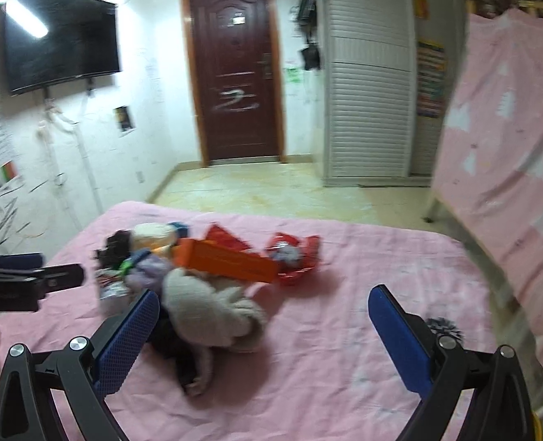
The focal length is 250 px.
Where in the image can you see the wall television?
(61, 40)

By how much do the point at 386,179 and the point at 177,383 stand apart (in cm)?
220.3

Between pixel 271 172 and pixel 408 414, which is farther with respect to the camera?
pixel 271 172

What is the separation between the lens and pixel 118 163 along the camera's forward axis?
147.8 cm

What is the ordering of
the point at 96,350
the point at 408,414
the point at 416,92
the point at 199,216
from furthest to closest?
1. the point at 416,92
2. the point at 199,216
3. the point at 408,414
4. the point at 96,350

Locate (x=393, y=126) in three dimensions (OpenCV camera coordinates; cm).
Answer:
(99.0, -75.4, 176.6)

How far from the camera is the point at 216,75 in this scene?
6.963 feet

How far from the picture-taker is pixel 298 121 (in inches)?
92.58

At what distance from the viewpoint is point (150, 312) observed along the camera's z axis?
0.098 metres

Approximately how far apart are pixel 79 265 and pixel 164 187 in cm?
227.7

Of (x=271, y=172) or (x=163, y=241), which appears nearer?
(x=163, y=241)

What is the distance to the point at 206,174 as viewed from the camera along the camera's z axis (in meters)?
2.434

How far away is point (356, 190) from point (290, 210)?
640mm

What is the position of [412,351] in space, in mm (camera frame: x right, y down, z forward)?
(48, 44, 68)

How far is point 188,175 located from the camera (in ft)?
8.065

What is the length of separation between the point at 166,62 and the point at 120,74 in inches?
30.21

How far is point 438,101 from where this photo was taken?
1653mm

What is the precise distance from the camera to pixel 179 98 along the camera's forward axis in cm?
217.9
